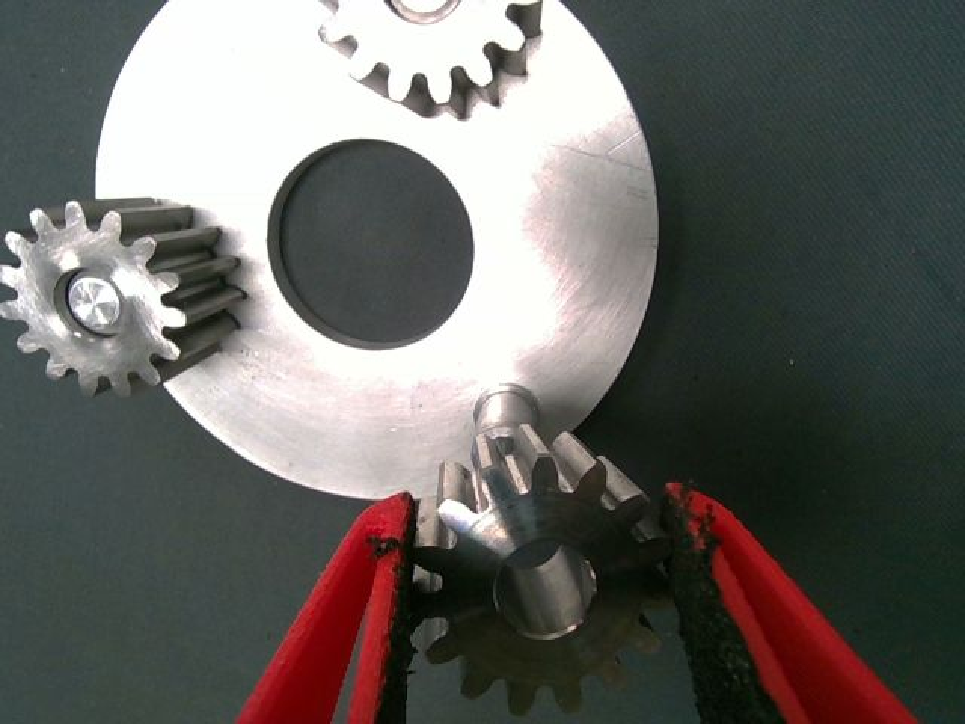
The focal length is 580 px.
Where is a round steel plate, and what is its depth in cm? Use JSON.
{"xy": [232, 94], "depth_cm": 13.1}
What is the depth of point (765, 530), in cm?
16.2
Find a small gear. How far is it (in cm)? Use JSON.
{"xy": [118, 285], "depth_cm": 11.8}
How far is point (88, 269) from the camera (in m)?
0.119
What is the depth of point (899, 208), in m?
0.140
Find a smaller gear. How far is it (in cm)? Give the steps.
Position in the image: (540, 546)
Edges: (459, 656), (616, 467)
Size in the image = √((616 - 459)² + (656 - 467)²) = 246 px
Physical size ≈ 3.7 cm
Depth = focal length × physical size / size in the image = 580 × 3.7 / 246 = 8.7 cm
